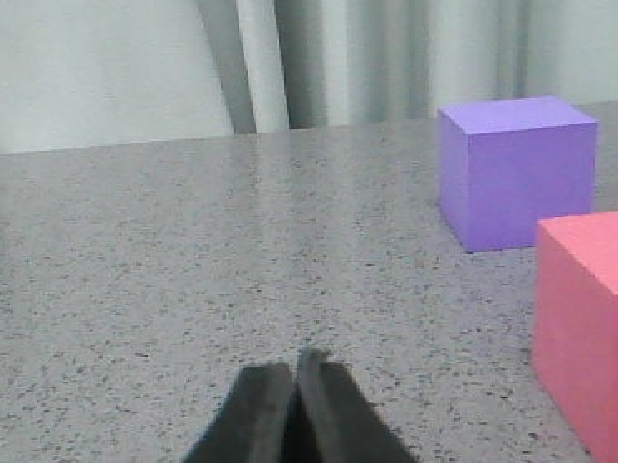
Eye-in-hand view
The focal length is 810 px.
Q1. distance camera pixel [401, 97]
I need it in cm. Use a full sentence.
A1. Relative to the camera, pixel [401, 97] sits at a depth of 66.1 cm.

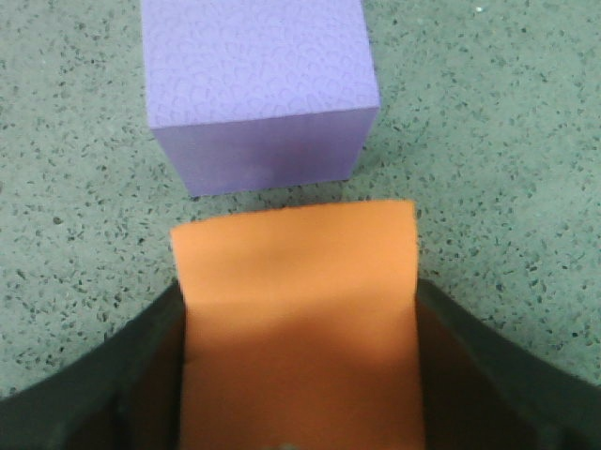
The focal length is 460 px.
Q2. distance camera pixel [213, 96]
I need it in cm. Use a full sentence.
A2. Relative to the camera, pixel [213, 96] sits at a depth of 11.9 cm.

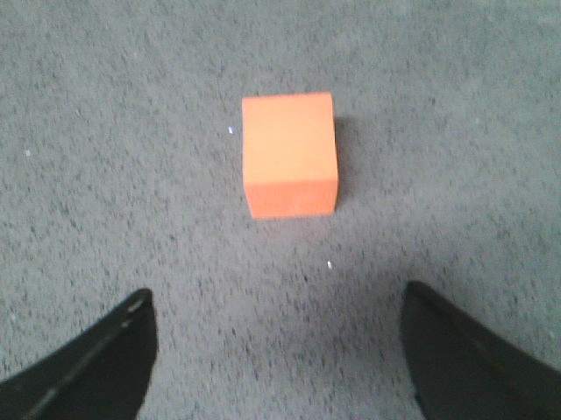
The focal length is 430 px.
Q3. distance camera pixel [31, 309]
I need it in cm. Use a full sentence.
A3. Relative to the camera, pixel [31, 309] sits at a depth of 30.2 cm.

